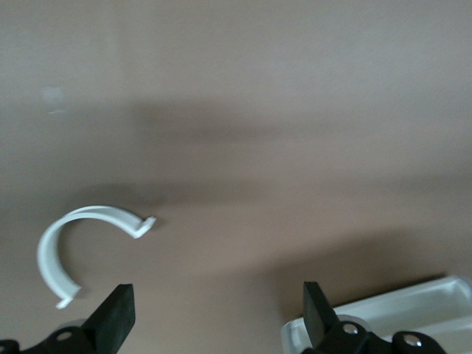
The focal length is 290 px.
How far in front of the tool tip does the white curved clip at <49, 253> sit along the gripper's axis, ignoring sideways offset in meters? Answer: 0.23m.
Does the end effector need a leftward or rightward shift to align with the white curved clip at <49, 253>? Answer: Left.
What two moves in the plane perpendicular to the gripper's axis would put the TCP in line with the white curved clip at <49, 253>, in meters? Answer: 0.26m to the left, 0.06m down.
